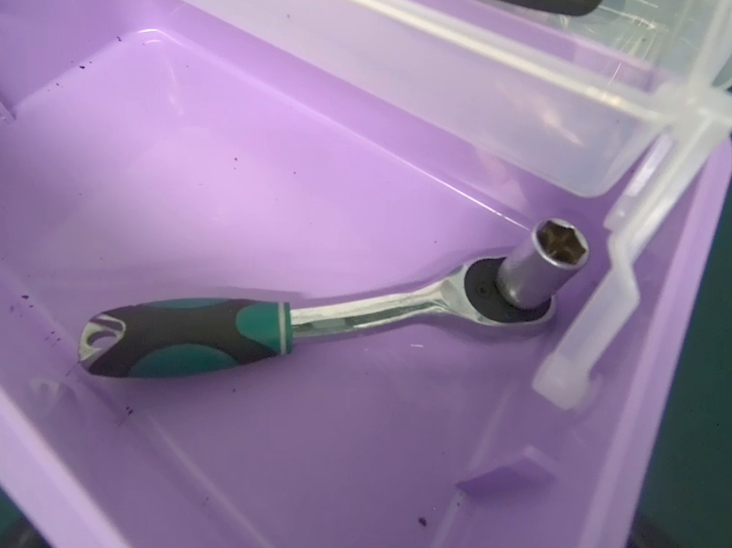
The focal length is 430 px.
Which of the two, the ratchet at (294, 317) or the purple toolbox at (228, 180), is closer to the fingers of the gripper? ratchet
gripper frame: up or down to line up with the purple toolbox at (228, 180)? up
